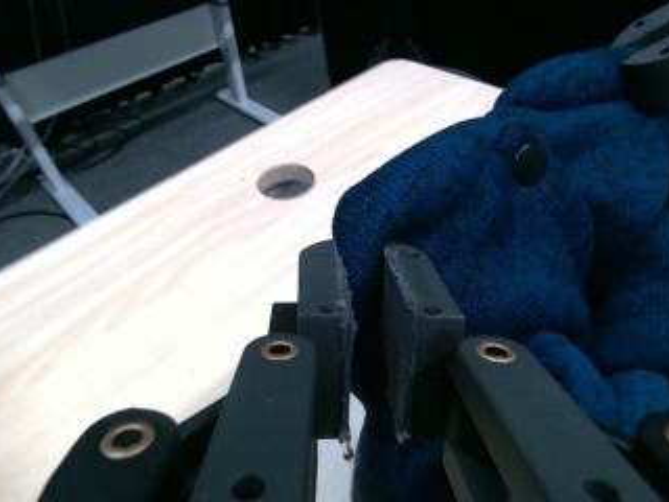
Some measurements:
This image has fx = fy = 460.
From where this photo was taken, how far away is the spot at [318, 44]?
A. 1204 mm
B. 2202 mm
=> B
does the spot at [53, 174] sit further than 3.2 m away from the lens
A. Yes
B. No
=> B
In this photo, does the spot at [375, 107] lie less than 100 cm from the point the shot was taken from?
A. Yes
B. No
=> A
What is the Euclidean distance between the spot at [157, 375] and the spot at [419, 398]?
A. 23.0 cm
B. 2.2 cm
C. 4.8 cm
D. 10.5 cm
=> A
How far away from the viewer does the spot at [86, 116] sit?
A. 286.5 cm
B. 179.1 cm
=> B
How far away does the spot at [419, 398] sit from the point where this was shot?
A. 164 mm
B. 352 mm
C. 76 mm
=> C
